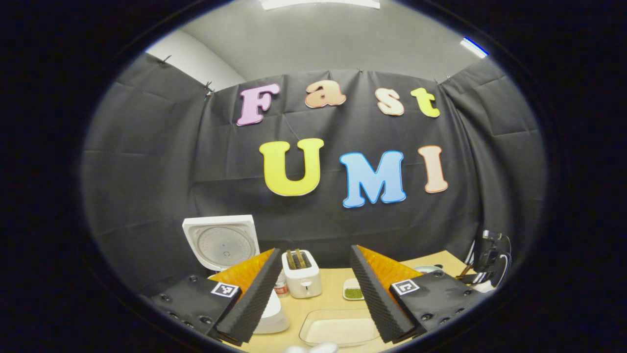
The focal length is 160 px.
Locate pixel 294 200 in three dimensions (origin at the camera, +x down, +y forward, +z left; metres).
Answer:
(0.133, 0.842, 0.107)

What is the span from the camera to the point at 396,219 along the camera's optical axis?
785mm

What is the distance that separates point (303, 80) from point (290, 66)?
150.5 cm

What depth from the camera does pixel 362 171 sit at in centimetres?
82.3

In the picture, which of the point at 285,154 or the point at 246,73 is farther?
the point at 246,73

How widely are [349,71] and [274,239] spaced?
4.490 feet

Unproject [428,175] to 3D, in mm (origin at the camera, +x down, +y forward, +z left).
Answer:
(-21, 768, -692)

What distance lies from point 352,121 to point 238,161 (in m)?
0.736

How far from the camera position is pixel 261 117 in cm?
88.3

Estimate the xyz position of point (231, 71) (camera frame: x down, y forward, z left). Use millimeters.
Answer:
(-1909, 1639, 1303)

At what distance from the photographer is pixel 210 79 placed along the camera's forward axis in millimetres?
1250

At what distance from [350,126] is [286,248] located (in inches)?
35.38

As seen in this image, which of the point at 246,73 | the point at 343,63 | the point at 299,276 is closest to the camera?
the point at 299,276

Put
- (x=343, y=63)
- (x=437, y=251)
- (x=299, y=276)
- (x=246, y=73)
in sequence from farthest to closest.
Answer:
(x=246, y=73) → (x=343, y=63) → (x=437, y=251) → (x=299, y=276)

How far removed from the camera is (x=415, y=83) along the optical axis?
82.2 centimetres

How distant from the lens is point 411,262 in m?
0.650

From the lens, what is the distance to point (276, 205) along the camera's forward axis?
844 millimetres

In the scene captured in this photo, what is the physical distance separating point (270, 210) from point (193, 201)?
0.567 m

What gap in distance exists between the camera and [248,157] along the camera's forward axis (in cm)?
86.7

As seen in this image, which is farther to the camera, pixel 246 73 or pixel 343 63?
pixel 246 73

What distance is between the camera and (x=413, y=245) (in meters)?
0.756

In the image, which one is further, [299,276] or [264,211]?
[264,211]

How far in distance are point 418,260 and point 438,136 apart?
2.985 ft
